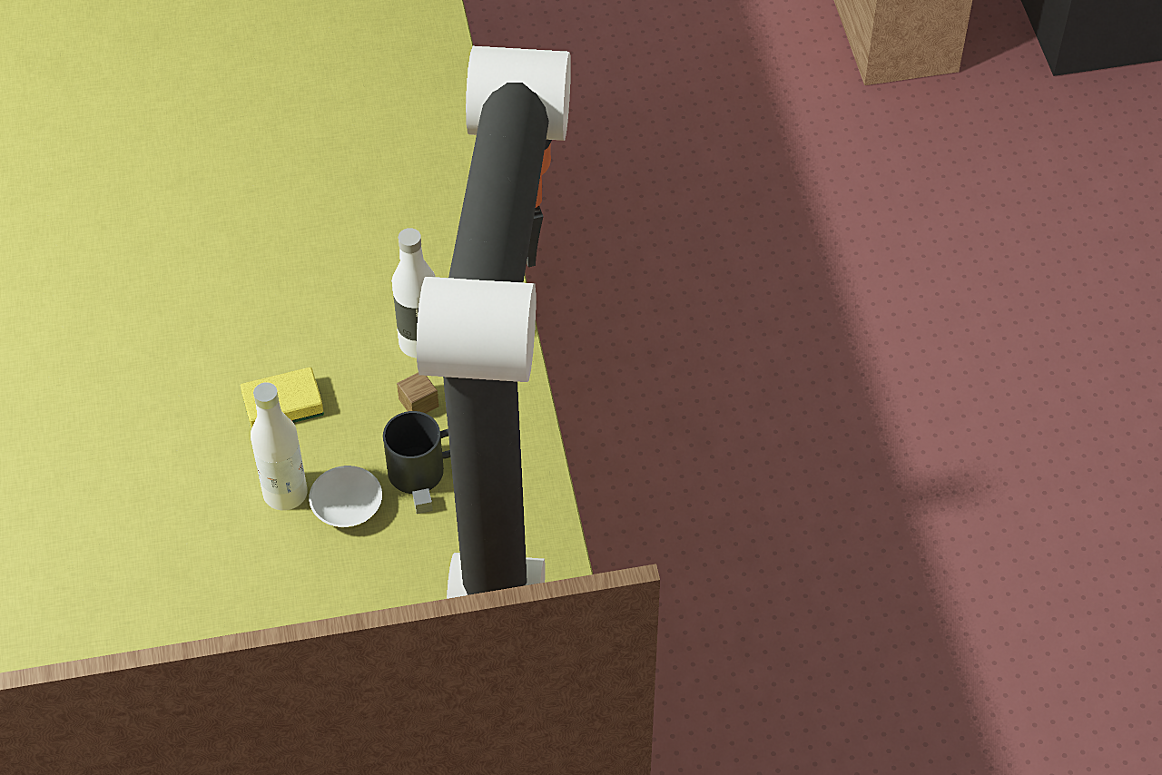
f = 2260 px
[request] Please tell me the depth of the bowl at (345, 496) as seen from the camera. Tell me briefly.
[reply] Roughly 10.0 feet.
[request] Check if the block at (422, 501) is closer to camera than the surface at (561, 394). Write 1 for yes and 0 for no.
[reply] 1
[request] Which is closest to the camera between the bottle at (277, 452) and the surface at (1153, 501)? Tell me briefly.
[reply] Pretty sure it's the bottle at (277, 452).
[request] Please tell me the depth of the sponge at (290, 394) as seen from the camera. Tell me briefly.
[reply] The sponge at (290, 394) sits about 10.2 feet away.
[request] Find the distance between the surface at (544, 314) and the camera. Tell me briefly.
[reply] Roughly 13.3 feet from the viewpoint.
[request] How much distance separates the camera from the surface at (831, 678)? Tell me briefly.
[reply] I'd say 11.9 feet.
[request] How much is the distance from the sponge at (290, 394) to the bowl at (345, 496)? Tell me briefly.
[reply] It comes to 0.6 feet.
